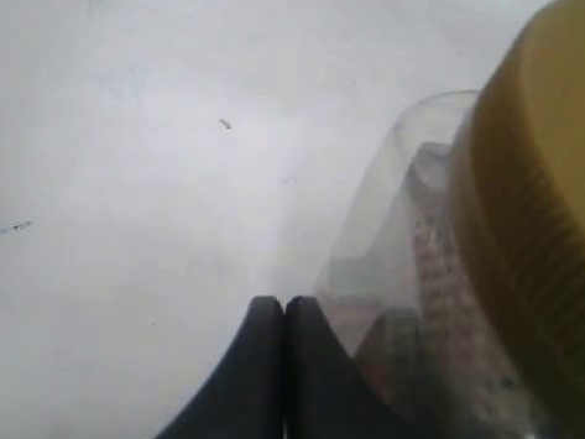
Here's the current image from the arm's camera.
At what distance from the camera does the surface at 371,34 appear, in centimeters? 36.3
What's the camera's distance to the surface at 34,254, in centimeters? 21.9
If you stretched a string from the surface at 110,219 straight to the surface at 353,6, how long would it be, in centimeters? 22.3
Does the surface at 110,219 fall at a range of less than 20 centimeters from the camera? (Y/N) N.
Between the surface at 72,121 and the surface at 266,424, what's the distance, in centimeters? 21.8
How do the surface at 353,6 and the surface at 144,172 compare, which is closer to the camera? surface at 144,172
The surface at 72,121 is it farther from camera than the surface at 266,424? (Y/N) Y.
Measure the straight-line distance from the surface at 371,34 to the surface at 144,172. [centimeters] 18.1
